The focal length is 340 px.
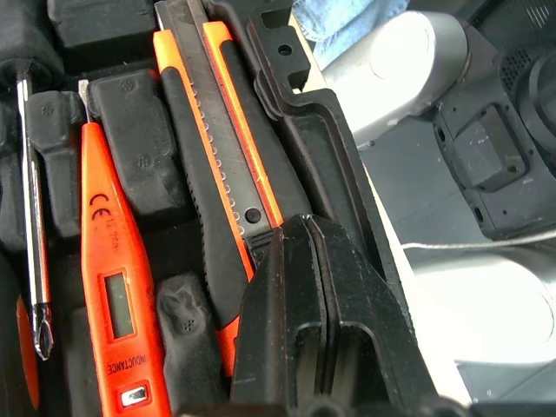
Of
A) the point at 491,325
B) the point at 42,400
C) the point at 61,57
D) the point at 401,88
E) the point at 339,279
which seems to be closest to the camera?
the point at 339,279

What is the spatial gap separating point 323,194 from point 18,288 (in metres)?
0.093

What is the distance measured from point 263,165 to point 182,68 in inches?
1.81

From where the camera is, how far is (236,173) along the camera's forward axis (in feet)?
0.360

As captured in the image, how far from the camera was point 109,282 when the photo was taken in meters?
0.094

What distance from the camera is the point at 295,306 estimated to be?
0.203 ft

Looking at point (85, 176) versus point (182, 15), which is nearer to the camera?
point (85, 176)

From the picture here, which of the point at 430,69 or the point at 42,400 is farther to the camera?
the point at 430,69

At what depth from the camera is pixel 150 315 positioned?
0.093m

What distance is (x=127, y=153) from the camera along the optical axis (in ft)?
0.343

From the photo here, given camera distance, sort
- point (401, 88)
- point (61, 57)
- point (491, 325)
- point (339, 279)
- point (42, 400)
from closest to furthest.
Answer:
1. point (339, 279)
2. point (42, 400)
3. point (61, 57)
4. point (491, 325)
5. point (401, 88)

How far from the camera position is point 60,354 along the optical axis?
95 mm

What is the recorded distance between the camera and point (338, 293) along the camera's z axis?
6.5cm

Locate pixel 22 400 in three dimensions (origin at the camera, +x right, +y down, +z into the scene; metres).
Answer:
(-0.064, 0.048, 0.087)

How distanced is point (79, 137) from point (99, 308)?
55 millimetres

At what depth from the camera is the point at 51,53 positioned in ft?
0.395

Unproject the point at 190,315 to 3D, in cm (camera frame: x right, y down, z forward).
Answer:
(-2.3, 2.8, 9.3)

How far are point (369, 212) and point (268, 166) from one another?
0.035 metres

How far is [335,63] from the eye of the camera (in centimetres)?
33.9

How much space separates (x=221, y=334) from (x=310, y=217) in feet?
0.134

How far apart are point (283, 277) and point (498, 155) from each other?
0.252m

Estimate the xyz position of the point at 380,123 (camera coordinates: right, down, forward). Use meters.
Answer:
(0.099, -0.082, 0.326)

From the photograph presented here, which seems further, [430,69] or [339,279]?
[430,69]
